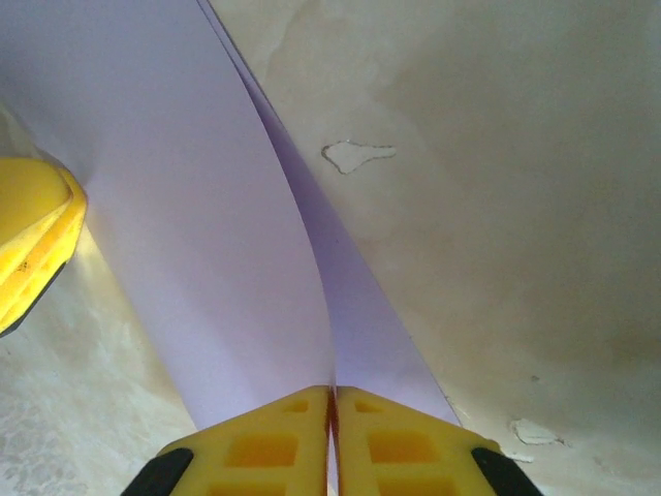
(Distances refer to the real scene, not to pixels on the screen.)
The Euclidean distance from point <26, 259> to point <386, 350> measures 12.3 cm.
Point <223, 251> appears at a camera distance of 11.8 cm.
Comparing how far point <386, 350> and point <26, 259> are from the camera, the nearer is point <386, 350>.
The camera depth at point <609, 238> is 6.8 cm.
Point <263, 283> and point <469, 459> differ in depth, and the closer of them is point <469, 459>.
